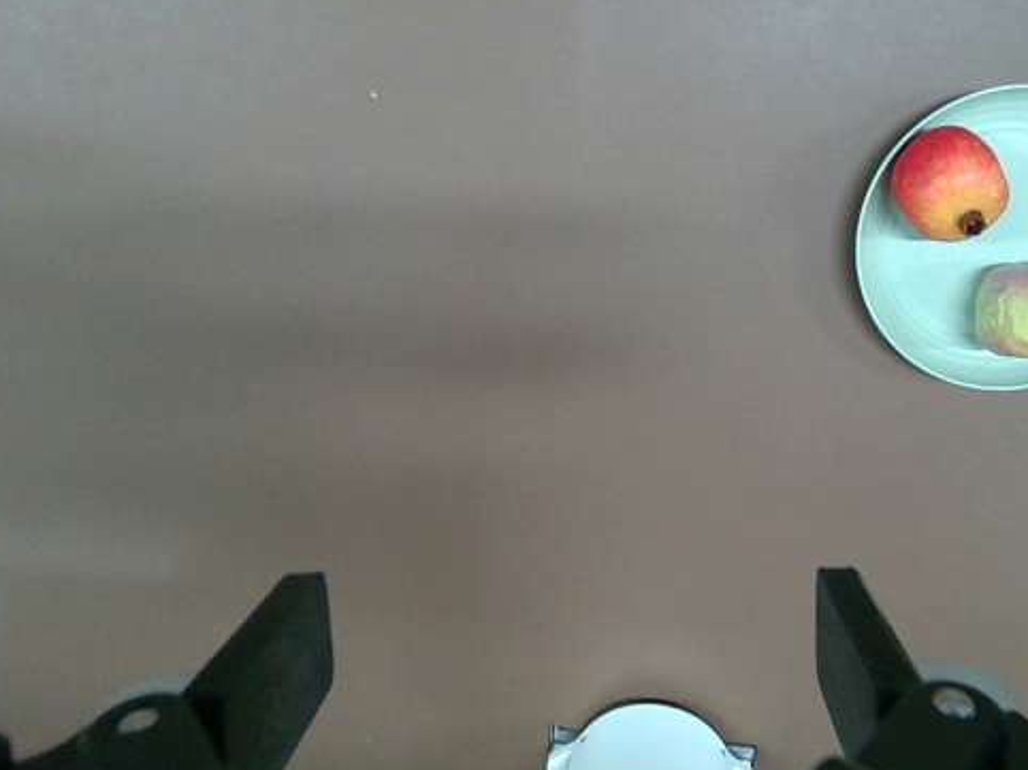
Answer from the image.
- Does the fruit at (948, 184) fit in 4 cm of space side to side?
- nope
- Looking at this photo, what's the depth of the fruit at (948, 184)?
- Approximately 54.8 cm.
